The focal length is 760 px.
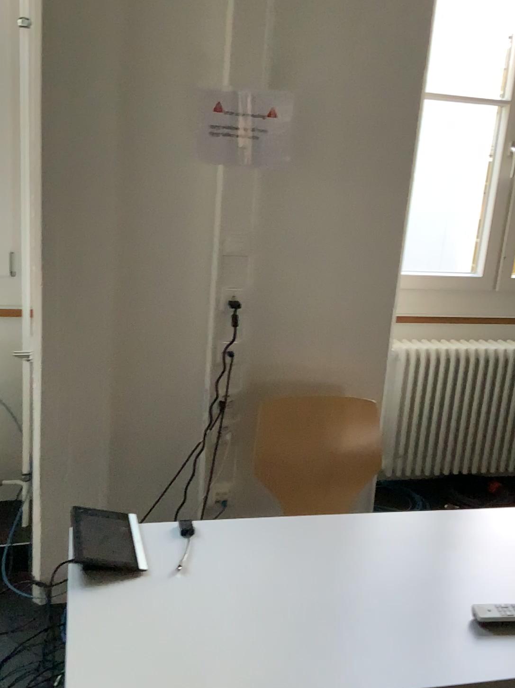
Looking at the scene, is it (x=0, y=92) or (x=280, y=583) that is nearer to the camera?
(x=280, y=583)

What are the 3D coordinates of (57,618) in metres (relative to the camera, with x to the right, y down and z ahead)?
(-0.67, 0.91, 2.55)

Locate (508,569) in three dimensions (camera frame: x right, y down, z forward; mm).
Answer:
(552, 495, 1657)

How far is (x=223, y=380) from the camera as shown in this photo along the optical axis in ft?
8.20

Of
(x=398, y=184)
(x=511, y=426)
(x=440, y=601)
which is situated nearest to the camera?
(x=440, y=601)

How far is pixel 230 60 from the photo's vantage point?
225 cm

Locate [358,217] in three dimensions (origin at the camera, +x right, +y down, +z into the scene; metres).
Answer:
(0.34, -0.42, 2.51)

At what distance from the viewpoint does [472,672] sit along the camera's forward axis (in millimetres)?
1322

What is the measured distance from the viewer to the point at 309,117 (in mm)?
2391

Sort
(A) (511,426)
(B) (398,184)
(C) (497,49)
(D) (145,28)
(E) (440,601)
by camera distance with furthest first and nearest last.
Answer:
1. (A) (511,426)
2. (C) (497,49)
3. (B) (398,184)
4. (D) (145,28)
5. (E) (440,601)

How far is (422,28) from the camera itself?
236 cm

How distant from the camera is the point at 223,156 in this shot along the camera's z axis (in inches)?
91.0

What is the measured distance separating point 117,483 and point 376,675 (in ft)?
4.78

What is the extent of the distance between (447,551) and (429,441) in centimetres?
162

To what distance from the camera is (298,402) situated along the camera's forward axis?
2487mm

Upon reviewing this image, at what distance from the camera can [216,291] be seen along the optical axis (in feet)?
8.00

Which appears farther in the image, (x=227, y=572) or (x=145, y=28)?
(x=145, y=28)

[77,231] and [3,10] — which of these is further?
[3,10]

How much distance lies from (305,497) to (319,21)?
148cm

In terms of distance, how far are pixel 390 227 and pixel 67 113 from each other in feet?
3.57

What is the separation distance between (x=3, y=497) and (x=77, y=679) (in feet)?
6.06

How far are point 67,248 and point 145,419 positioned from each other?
63cm

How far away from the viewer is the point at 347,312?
8.52 ft
